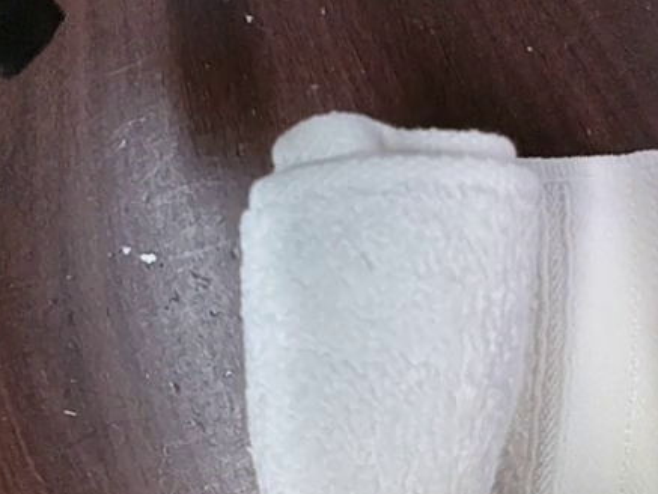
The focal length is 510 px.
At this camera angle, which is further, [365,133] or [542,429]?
[542,429]

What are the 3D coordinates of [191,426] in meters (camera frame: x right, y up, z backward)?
(-0.034, -0.044, -0.117)

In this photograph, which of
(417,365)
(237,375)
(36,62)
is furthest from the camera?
(36,62)

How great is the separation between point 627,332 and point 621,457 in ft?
0.091

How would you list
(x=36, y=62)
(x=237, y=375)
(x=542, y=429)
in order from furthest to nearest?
(x=36, y=62), (x=237, y=375), (x=542, y=429)

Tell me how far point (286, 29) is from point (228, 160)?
36 mm

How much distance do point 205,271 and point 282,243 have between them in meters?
0.056

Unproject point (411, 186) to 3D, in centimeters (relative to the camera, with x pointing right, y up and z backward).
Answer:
(1.0, 0.8, -6.3)

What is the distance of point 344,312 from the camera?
64 mm

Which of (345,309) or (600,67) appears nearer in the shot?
(345,309)

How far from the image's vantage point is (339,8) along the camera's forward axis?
4.58 inches

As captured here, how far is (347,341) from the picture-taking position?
6.3 cm

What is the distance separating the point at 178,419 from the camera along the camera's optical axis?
0.118 meters

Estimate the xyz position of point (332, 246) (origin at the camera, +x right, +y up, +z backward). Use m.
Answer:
(0.000, 0.000, -0.064)

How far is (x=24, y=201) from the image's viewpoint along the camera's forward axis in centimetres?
13.4

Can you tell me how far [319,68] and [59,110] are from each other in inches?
3.13

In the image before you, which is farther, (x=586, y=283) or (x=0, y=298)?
(x=0, y=298)

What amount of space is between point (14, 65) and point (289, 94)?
0.063m

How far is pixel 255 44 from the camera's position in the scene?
12.0 centimetres

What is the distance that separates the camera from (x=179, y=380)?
119mm

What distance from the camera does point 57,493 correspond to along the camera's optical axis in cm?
12.6

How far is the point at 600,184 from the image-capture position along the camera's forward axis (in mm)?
96

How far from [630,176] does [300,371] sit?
0.268 feet
